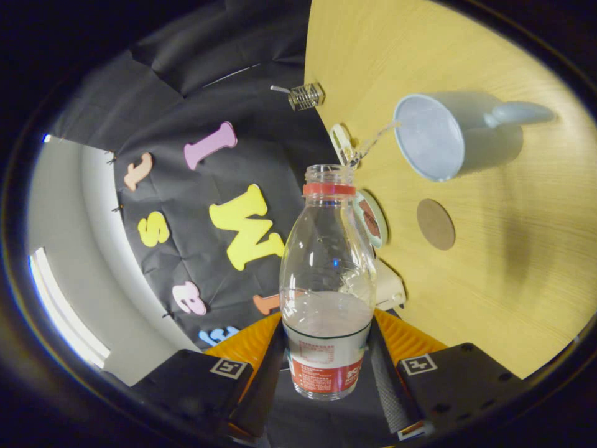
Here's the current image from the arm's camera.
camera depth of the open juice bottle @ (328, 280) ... 10 cm.
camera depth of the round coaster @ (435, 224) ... 28 cm.
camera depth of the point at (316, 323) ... 10 cm.
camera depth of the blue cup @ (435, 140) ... 11 cm.
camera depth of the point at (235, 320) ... 95 cm.
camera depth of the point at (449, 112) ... 8 cm.
